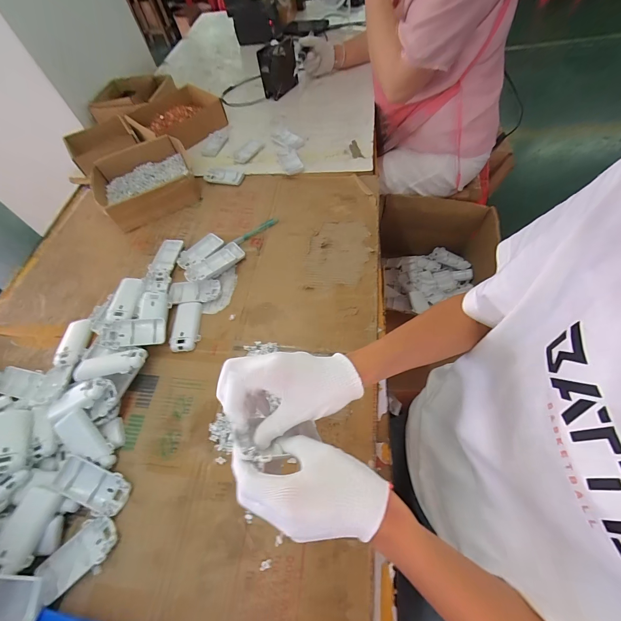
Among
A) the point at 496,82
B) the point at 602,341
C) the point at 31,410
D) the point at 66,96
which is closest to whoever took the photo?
the point at 602,341

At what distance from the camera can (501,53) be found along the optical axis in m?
0.682

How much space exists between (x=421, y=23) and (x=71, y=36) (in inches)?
51.06

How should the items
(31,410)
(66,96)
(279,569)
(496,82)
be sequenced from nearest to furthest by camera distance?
1. (279,569)
2. (31,410)
3. (496,82)
4. (66,96)

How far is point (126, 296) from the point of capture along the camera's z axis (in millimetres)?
556

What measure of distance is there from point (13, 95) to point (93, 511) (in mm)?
1187

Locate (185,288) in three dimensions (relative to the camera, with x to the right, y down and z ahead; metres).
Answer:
(-0.231, -0.040, 0.582)

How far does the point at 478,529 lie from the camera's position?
0.389 metres

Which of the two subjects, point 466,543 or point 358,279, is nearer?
point 466,543

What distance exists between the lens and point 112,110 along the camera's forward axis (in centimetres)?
81.7

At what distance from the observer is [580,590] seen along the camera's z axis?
24.1 centimetres

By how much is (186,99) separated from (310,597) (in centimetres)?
111.4

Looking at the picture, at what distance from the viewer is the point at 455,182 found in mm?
833

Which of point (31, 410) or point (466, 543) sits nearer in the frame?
point (466, 543)

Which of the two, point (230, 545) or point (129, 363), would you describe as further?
point (129, 363)

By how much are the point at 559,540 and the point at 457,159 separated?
2.617 feet

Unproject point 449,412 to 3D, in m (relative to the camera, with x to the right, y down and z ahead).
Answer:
(0.209, 0.153, 0.473)

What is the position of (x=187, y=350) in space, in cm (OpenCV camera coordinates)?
(-20.3, 6.6, 52.2)

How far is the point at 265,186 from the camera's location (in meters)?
0.725

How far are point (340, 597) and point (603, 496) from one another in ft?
0.946

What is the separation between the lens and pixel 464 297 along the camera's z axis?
0.411 meters

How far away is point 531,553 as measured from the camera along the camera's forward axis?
0.977 feet

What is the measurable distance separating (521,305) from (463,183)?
66.1 centimetres
